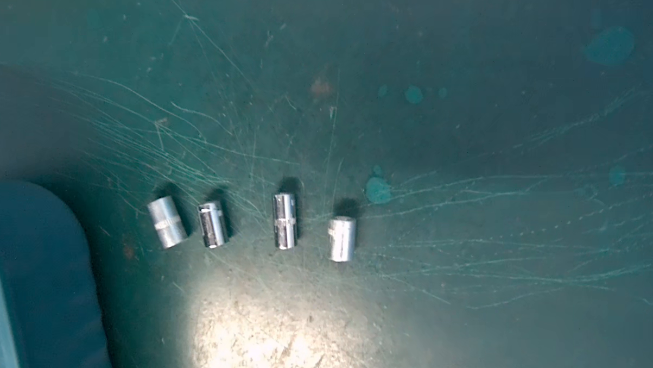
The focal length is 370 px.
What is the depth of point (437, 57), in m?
0.170
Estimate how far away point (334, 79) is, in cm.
17.7
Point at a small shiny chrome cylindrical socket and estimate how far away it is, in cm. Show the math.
Location: (162, 209)
Opposite edges: (158, 199), (176, 244)
Size in pixels = sqrt((176 - 158)^2 + (244 - 199)^2) = 48 px
Actual size ≈ 2.3 cm
Distance = focal length * actual size / size in pixels = 370 * 2.3 / 48 = 17.7 cm
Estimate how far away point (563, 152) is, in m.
0.168
